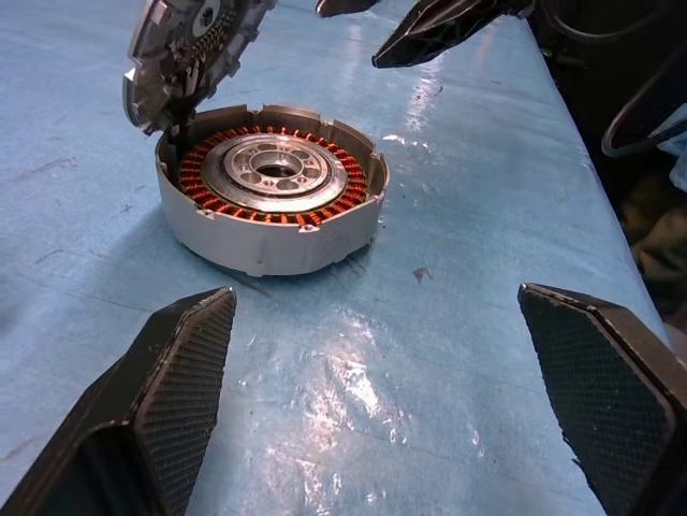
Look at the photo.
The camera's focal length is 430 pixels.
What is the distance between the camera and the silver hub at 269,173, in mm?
I'd say 183 mm.

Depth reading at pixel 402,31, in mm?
That's 214 mm.

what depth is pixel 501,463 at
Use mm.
123 mm or so.

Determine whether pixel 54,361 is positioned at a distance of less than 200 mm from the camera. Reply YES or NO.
YES

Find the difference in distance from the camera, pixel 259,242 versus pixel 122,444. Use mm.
Around 82 mm deeper.

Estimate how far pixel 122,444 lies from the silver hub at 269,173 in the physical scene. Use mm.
Looks like 139 mm.

